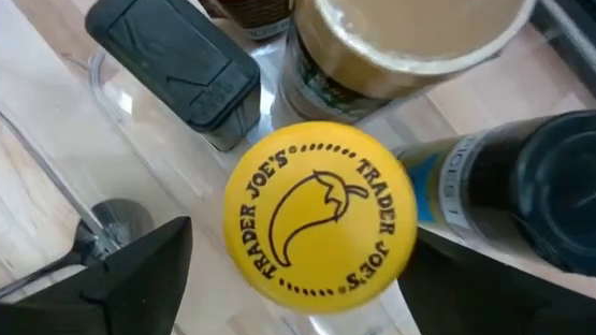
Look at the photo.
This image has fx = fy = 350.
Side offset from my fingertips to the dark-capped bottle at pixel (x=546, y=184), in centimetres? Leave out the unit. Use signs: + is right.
6.5

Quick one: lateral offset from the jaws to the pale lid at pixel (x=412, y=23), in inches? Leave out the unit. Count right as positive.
1.1

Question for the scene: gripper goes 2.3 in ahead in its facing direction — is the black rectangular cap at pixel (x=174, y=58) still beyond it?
No

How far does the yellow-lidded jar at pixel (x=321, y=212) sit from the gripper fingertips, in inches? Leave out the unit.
1.1

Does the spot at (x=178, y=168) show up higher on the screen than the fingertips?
Yes

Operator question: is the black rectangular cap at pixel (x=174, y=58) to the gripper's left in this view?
Yes

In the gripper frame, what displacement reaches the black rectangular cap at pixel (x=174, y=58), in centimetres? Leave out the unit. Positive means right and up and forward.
-3.8, 5.1, 2.3

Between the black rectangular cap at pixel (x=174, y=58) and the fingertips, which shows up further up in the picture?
The black rectangular cap at pixel (x=174, y=58)

